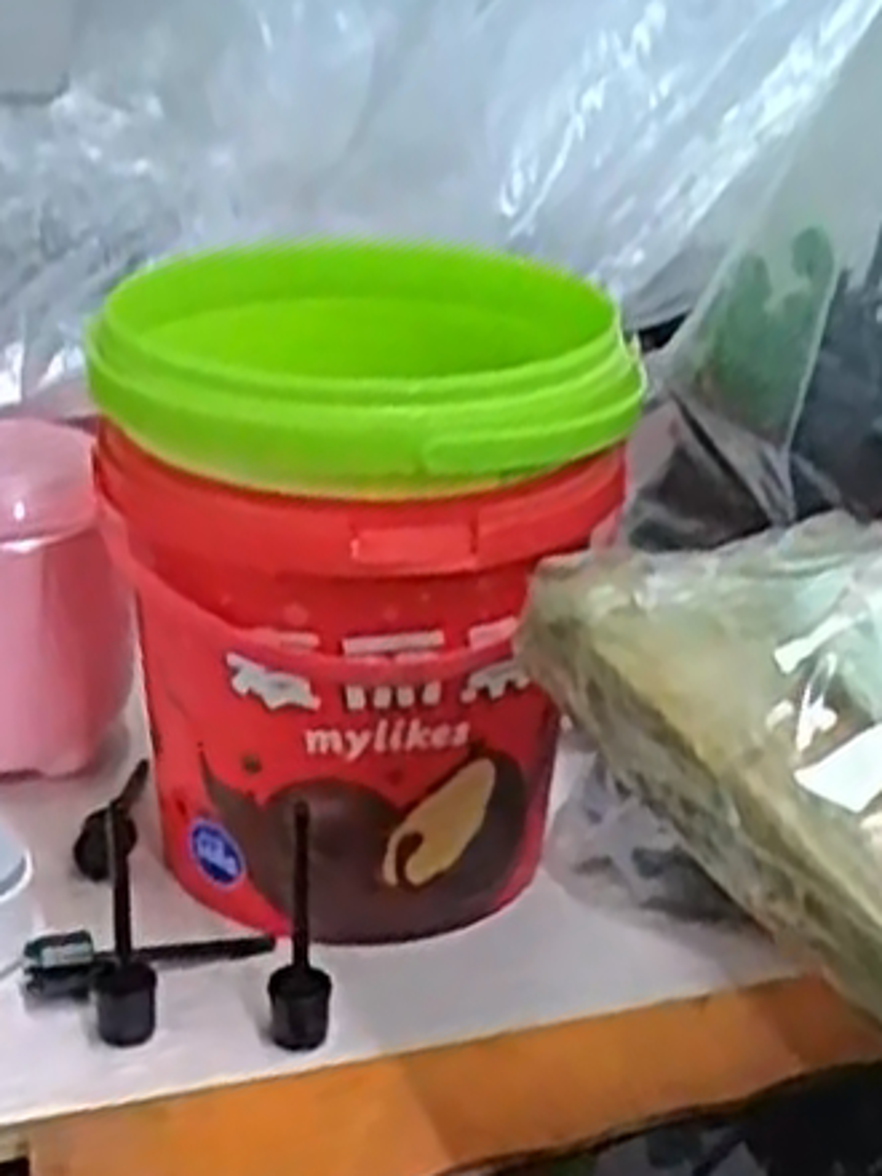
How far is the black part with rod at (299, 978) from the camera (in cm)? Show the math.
Edge pixels: (300, 799), (299, 1051)
Actual size ≈ 6.0 cm
Apparent size = √((300 − 299)² + (1051 − 799)²) = 252 px
Focal length ≈ 1830 px
Distance from the camera = focal length × actual size ÷ apparent size = 1830 × 6.0 ÷ 252 = 43.6 cm
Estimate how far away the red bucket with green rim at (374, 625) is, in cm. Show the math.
Edge pixels: (365, 241), (365, 944)
Actual size ≈ 18.7 cm
Apparent size = 944 − 241 = 703 px
Distance from the camera = focal length × actual size ÷ apparent size = 1830 × 18.7 ÷ 703 = 48.7 cm
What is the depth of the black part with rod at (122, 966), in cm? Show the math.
Edge pixels: (136, 767), (134, 1046)
Actual size ≈ 7.2 cm
Apparent size = √((136 − 134)² + (1046 − 767)²) = 279 px
Distance from the camera = focal length × actual size ÷ apparent size = 1830 × 7.2 ÷ 279 = 47.2 cm
